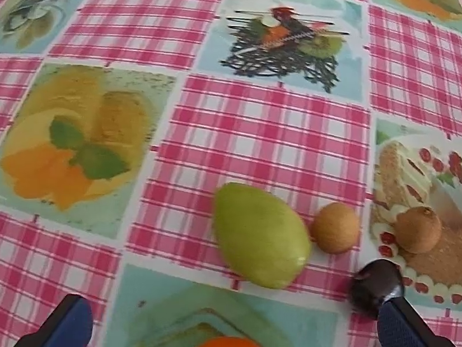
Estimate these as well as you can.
Q1. If each half of the frame held a separate inventory, which half's inventory, right or left, would be missing the dark cherry at (373, 287)?
A1. Left.

Q2. Suppose a robot must pull the pink checked cloth at (137, 21), not push it, so it ends up further off-centre in the image. Which side of the pink checked cloth at (137, 21) should the gripper hold, right or left?
A2. Left.

Q3. To slide the green fruit at (261, 235) toward the dark cherry at (373, 287), which way do I push it, left or right, from the camera's view?
A3. Right.

